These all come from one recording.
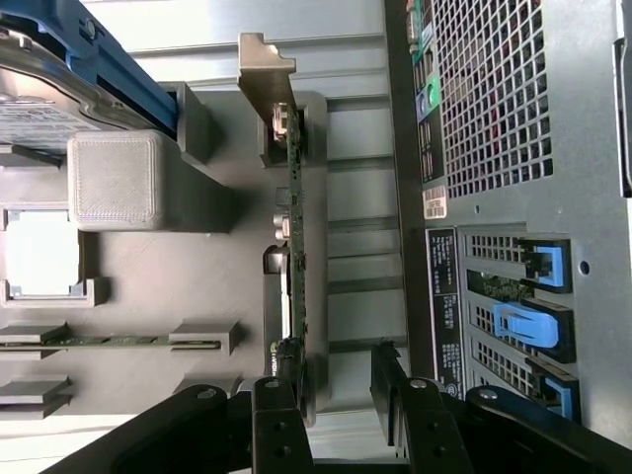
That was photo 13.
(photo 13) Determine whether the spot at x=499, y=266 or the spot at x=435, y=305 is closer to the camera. spot at x=499, y=266
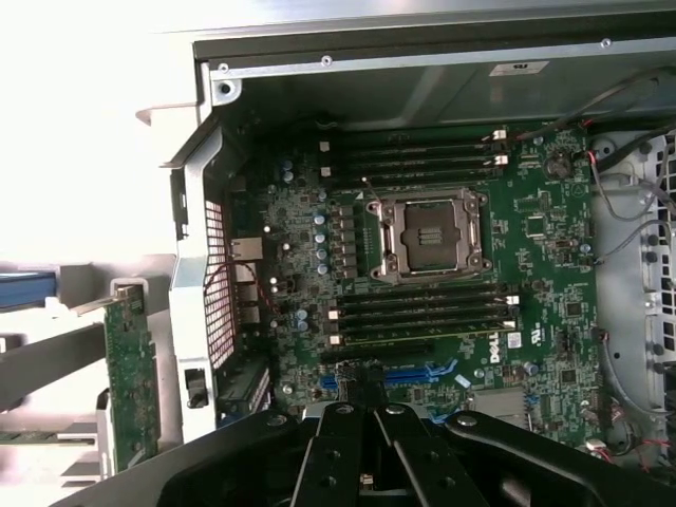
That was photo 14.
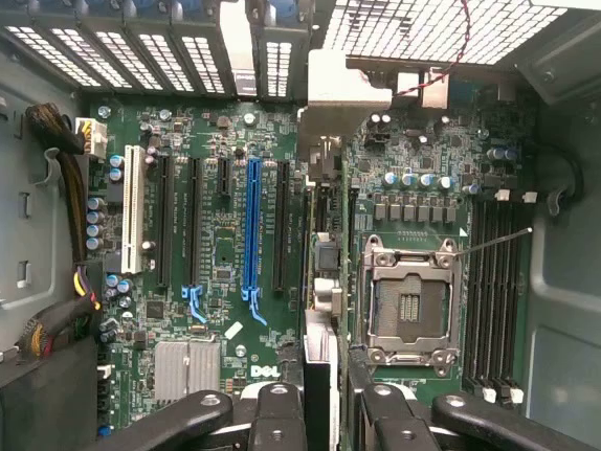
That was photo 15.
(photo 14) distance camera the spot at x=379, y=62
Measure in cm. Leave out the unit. 20
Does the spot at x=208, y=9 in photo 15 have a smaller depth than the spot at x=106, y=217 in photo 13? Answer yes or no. No
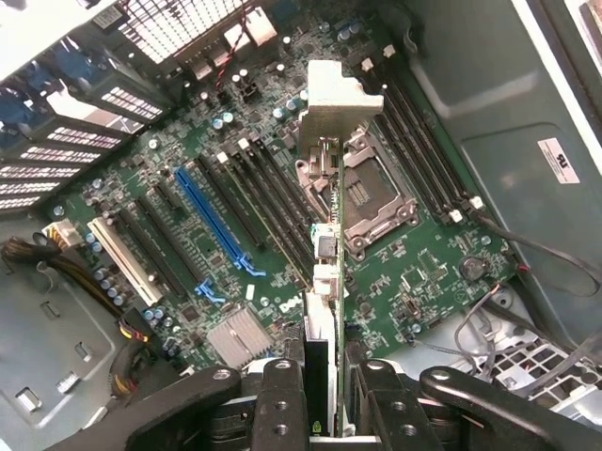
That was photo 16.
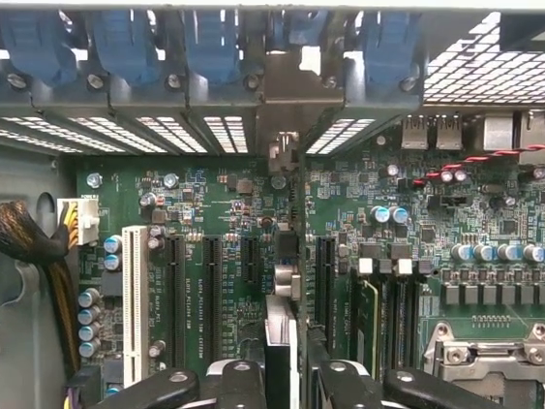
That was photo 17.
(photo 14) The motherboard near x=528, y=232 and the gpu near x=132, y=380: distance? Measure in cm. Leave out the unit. 34
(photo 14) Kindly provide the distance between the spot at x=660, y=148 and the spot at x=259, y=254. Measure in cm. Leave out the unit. 35
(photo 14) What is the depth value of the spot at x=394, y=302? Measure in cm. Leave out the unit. 35
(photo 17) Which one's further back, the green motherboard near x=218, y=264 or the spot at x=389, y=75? green motherboard near x=218, y=264
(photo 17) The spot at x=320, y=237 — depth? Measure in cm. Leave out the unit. 21
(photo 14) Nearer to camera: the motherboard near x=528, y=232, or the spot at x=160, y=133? spot at x=160, y=133
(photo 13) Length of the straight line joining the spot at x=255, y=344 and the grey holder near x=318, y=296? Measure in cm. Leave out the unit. 5
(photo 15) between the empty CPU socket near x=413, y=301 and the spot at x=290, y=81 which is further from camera empty CPU socket near x=413, y=301
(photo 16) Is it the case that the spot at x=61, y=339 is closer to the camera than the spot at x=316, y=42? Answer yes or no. Yes
